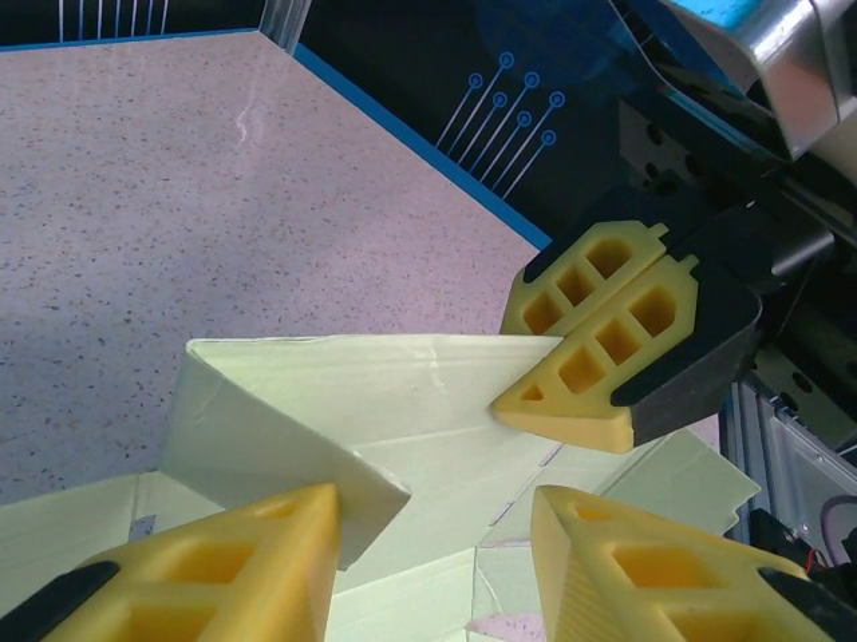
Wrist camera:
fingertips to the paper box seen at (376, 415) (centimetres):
3.7
